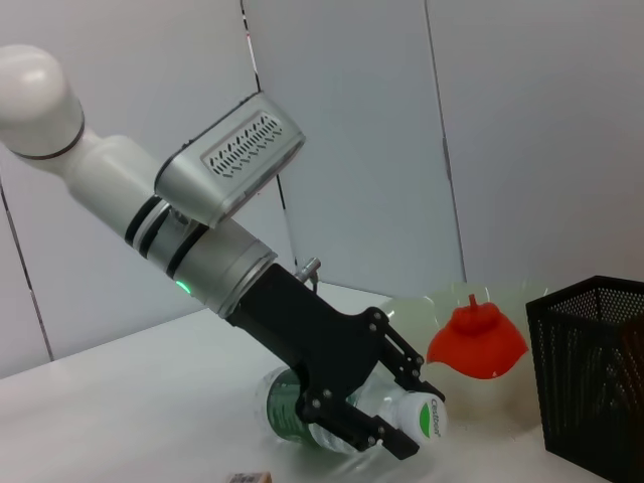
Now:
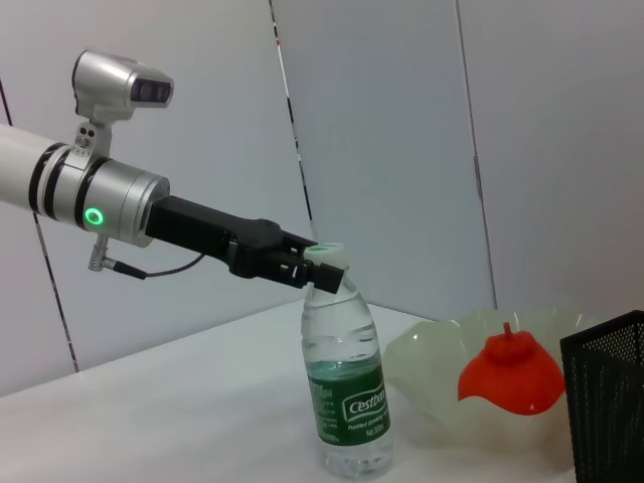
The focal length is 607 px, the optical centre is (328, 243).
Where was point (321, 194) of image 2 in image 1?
[294, 184]
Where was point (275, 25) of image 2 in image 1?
[244, 18]
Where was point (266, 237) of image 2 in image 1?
moved
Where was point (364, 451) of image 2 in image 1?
hidden
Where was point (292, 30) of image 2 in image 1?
[262, 21]
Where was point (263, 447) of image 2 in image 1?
[242, 427]
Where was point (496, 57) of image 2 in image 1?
[462, 45]
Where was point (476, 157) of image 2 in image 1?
[445, 143]
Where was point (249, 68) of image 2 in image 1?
[219, 60]
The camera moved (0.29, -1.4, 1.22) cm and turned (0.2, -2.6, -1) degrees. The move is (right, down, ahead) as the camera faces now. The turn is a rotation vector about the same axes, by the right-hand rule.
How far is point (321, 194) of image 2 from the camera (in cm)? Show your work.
Match in image 1: (294, 184)
Lens distortion: small
Without the rotation = (294, 184) rotated by (-0.2, 2.6, 1) degrees = (323, 186)
Disparity in y = 186 − 194 = -8 px, too small to triangulate
Estimated depth ≈ 99.2 cm
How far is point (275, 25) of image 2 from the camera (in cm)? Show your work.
Match in image 1: (244, 18)
Lens distortion: small
Without the rotation = (244, 18) rotated by (-0.2, 2.6, 1) degrees = (276, 20)
Disparity in y = 20 − 25 = -5 px, too small to triangulate
Estimated depth ≈ 97.1 cm
